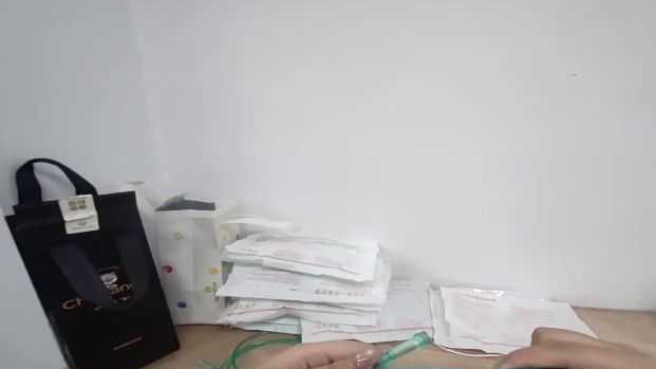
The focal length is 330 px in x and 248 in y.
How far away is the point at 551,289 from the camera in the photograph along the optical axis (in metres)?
0.602

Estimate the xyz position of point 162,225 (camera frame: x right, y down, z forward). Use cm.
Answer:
(-24.7, 8.6, 54.2)

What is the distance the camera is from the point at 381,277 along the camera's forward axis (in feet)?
1.717

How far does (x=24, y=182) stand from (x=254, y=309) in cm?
37.9

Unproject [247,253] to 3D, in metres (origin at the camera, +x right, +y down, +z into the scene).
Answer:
(-0.123, 0.145, 0.536)

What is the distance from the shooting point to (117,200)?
17.50 inches

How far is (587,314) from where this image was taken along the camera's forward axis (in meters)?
0.544

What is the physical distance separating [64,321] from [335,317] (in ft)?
1.109

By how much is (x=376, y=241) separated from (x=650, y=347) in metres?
0.492

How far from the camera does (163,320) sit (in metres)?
0.490

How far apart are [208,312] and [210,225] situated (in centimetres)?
19.8

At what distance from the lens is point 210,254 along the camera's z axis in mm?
546

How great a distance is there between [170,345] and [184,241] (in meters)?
0.199

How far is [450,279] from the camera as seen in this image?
2.006 ft

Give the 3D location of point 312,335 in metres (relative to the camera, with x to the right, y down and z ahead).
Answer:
(-0.021, 0.295, 0.479)

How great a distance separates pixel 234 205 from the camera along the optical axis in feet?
1.956

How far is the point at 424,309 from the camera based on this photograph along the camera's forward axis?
1.787 feet
